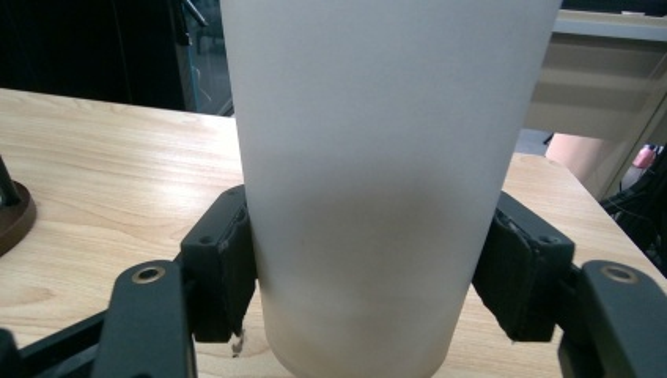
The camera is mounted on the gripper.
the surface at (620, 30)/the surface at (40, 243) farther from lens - the surface at (620, 30)
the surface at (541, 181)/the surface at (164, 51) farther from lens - the surface at (164, 51)
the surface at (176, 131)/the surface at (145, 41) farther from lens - the surface at (145, 41)
